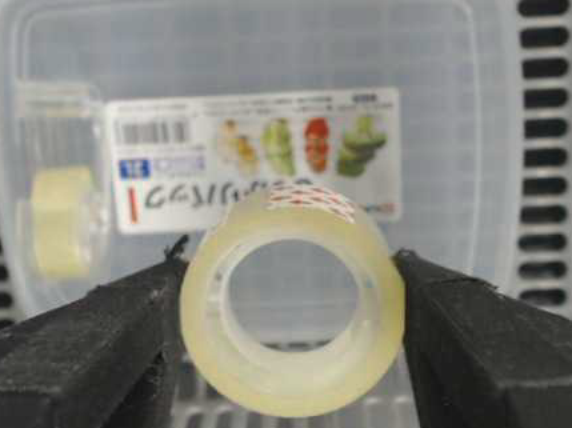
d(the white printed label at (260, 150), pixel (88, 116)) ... 67 mm
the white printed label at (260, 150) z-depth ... 331 mm
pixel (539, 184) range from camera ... 397 mm
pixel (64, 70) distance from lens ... 325 mm
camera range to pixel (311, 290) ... 357 mm
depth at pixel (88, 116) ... 326 mm
